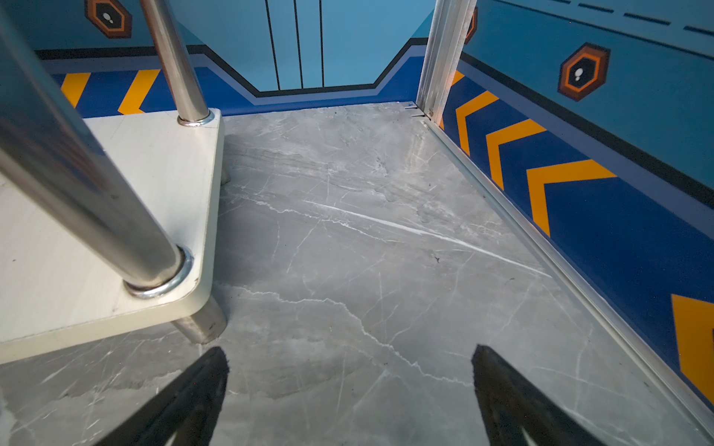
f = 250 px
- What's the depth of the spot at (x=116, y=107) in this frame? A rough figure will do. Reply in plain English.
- It's roughly 366 mm from the lens.
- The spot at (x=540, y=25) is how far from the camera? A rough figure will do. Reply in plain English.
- Estimated at 276 mm.
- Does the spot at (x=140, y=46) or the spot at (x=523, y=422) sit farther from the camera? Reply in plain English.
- It would be the spot at (x=140, y=46).
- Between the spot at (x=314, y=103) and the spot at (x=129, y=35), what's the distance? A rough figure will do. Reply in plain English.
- I get 252 mm.
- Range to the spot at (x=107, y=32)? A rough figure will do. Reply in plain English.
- About 312 mm from the camera.
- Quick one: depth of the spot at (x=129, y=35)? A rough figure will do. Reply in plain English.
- It's about 319 mm away.
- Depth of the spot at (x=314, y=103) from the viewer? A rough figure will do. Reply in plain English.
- Somewhere near 436 mm.
